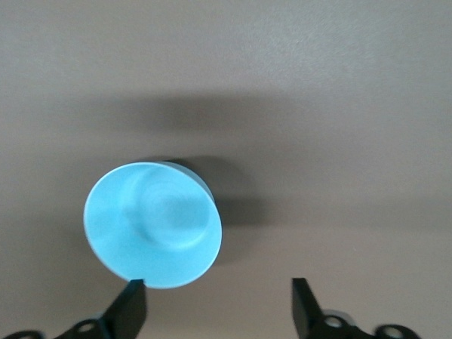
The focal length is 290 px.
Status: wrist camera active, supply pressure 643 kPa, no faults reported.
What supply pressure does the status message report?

The reported supply pressure is 643 kPa.

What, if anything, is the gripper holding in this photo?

The gripper is not holding anything.

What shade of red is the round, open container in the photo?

It is light blue, not red.

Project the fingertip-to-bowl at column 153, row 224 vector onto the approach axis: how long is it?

6 in.

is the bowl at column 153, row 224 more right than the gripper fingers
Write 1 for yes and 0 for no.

0

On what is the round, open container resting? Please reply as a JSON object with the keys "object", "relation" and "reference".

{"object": "round container", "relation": "on", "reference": "grey surface"}

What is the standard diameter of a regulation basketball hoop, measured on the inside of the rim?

18 inches (about 46 cm).

